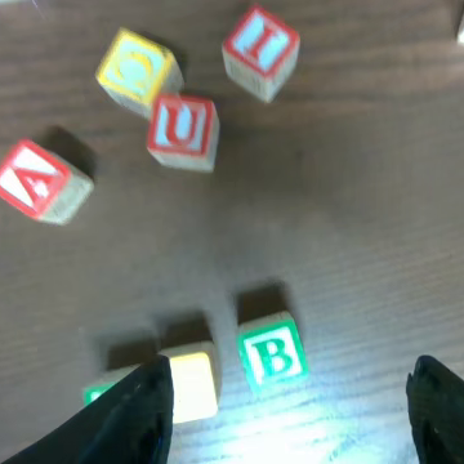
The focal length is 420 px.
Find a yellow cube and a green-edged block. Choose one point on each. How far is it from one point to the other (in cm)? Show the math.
Yellow cube: at (139, 72), depth ≈ 20.9 cm
Green-edged block: at (272, 353), depth ≈ 20.5 cm
Offset across the image ≈ 15.4 cm
Depth offset = 20.9 − 20.5 = 0.4 cm
Total distance = √(offset across the image² + depth offset²) = √(15.4² + 0.4²) = 15.4 cm
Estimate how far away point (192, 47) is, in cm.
24.3
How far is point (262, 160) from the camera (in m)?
0.241
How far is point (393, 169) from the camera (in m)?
0.247
